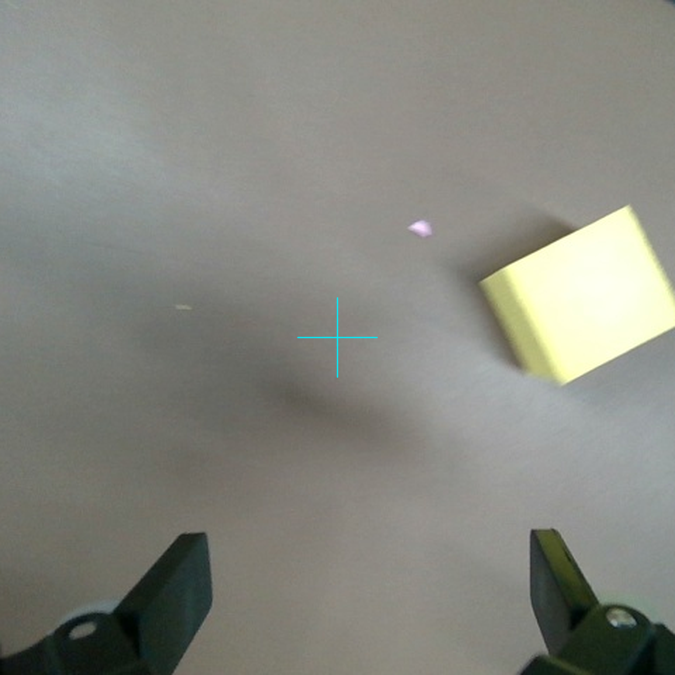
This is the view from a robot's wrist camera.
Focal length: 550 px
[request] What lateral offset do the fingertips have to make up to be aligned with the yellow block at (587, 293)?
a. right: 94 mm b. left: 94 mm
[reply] a. right: 94 mm
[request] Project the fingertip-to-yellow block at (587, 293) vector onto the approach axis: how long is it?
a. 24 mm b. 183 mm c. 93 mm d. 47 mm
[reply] c. 93 mm
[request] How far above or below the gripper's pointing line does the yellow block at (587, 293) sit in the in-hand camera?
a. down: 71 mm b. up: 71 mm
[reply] b. up: 71 mm
